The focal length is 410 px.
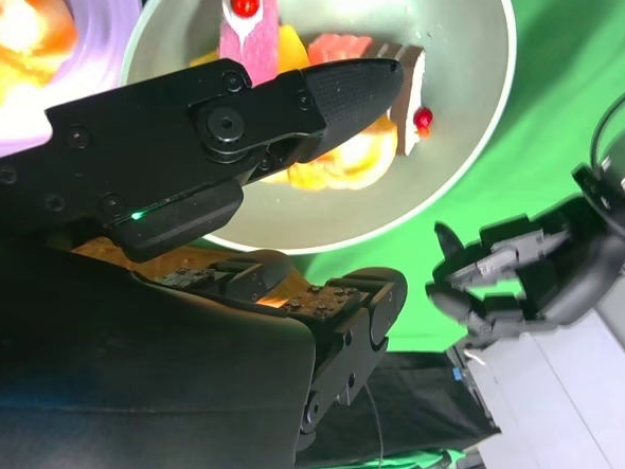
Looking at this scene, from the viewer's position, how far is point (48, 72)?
23.4 cm

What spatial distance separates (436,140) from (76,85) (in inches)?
8.88

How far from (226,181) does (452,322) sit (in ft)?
2.133

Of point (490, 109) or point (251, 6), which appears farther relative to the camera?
point (490, 109)

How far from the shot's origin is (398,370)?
1.083m

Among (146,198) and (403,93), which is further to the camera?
(403,93)

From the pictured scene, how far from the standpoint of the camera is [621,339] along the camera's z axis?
205.6cm

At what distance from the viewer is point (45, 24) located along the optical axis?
20.4cm

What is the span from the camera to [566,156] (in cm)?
42.1

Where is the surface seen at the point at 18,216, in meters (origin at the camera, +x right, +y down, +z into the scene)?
(-0.045, -0.003, 0.063)

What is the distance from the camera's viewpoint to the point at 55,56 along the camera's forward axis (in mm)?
224

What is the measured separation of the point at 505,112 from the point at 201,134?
348mm

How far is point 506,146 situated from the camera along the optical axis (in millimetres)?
388

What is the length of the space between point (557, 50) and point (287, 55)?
0.226 m

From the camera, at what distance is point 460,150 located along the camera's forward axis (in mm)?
257

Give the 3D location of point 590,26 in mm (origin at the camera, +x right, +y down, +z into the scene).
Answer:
(213, -159, 309)

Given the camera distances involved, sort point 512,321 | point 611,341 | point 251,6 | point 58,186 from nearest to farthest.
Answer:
point 58,186 < point 251,6 < point 512,321 < point 611,341

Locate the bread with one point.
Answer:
(333,165)
